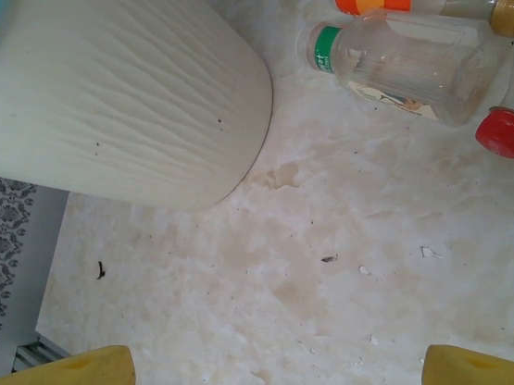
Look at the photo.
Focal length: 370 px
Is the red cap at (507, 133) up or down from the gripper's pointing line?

To aim directly at the red cap at (507, 133), the end effector must shift, in its own frame, up.

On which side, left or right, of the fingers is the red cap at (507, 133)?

To center on the red cap at (507, 133), the arm must translate right.

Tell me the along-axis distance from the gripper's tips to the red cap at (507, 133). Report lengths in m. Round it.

Along the tool axis, the red cap at (507, 133) sits beyond the tool tip by 0.14m.

